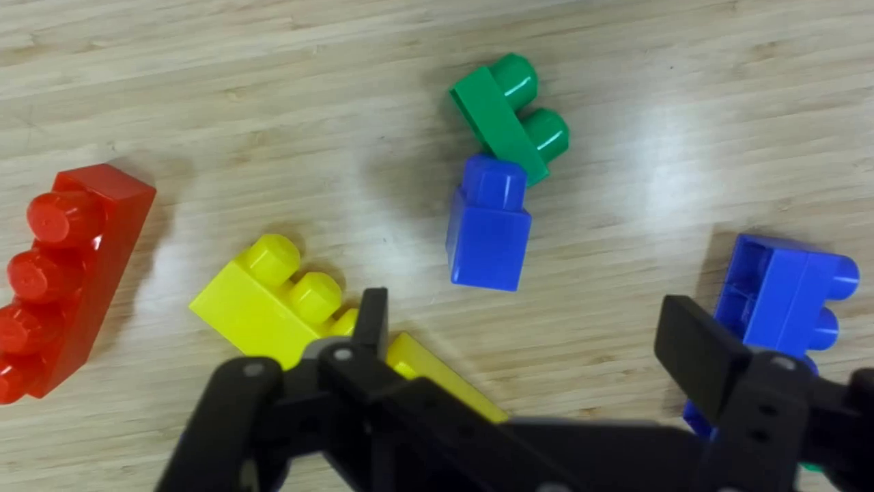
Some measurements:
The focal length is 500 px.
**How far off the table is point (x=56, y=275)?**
0.051 m

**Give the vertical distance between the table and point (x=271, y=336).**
0.029 m

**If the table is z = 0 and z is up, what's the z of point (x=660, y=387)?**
0.000 m

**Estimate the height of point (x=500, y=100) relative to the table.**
0.035 m

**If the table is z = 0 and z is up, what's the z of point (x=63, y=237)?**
0.055 m

